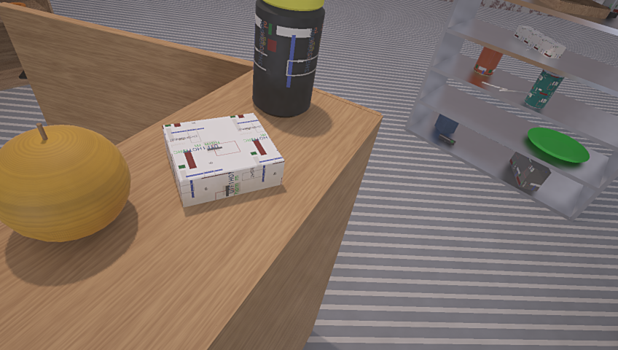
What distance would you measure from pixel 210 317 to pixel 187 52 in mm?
379

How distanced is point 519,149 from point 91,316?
1.357 meters

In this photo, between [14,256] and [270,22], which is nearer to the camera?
[14,256]

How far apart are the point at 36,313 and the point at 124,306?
0.045 m

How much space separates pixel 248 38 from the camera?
2026 mm

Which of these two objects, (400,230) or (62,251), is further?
(400,230)

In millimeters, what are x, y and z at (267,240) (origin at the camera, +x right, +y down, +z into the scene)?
(-30, 48, 249)

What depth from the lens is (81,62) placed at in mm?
517

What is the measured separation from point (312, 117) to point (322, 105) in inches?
1.27

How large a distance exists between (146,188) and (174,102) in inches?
11.49

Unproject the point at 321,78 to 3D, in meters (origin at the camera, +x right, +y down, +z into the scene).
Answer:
(0.062, -0.496, 1.766)

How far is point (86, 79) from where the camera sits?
53.6cm

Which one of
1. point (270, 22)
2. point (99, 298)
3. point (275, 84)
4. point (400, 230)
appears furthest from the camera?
point (400, 230)

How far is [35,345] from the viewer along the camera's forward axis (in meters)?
0.179

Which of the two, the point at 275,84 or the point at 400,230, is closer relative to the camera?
the point at 275,84

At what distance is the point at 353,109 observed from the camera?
0.410 m

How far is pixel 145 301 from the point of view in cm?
20.4

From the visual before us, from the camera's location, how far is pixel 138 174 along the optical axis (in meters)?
0.280

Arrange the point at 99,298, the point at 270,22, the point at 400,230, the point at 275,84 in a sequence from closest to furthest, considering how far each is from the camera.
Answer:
1. the point at 99,298
2. the point at 270,22
3. the point at 275,84
4. the point at 400,230

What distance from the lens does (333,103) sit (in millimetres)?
413

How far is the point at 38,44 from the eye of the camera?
20.28 inches

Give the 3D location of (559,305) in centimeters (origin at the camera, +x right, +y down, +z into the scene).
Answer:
(68.3, 35.7, 93.7)

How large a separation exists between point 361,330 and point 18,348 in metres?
0.740
